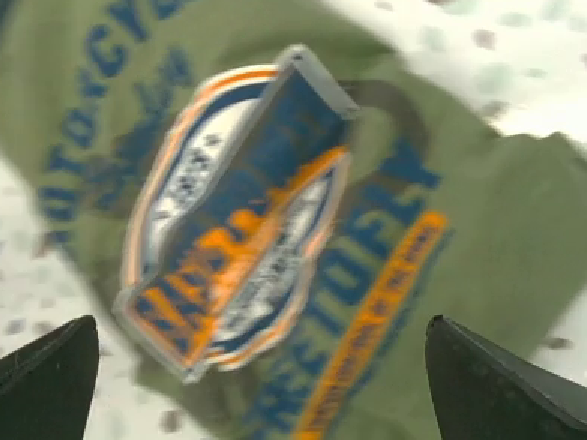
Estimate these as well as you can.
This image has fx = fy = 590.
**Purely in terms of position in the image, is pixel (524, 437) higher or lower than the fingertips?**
Lower.

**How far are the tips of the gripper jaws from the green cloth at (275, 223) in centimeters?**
14.3 centimetres.

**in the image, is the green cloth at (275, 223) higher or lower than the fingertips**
Higher.

